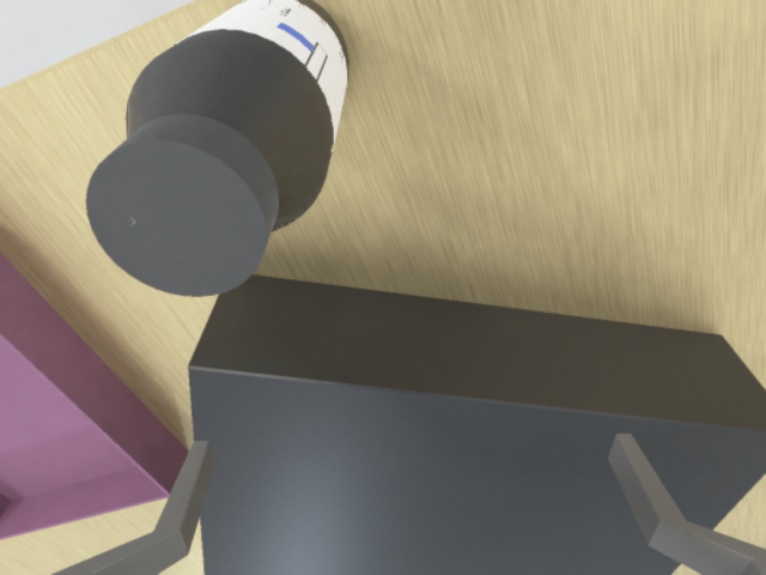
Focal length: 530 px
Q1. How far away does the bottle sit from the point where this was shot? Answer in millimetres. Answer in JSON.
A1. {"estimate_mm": 87}

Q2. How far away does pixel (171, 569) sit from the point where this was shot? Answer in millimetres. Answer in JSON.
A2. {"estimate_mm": 392}

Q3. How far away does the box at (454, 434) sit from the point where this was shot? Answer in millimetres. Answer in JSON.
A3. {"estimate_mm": 208}

